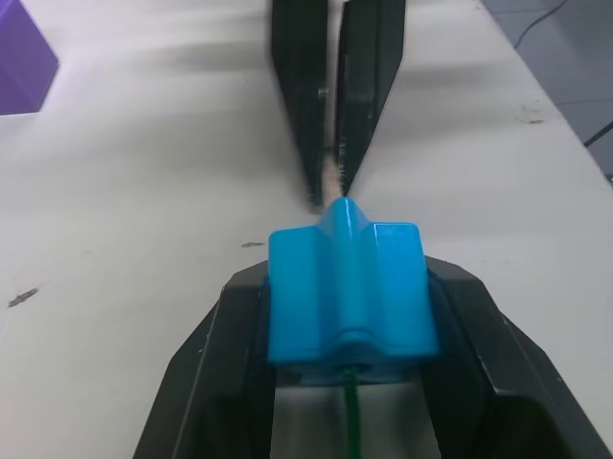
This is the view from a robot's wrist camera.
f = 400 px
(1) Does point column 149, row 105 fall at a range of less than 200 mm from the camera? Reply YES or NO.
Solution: YES
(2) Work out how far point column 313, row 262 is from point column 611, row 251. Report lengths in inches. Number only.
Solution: 3.2
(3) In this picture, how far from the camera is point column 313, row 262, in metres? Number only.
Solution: 0.078
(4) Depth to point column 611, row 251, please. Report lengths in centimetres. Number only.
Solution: 10.2
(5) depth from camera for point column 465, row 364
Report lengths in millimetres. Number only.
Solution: 61
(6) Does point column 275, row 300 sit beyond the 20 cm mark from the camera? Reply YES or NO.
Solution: NO
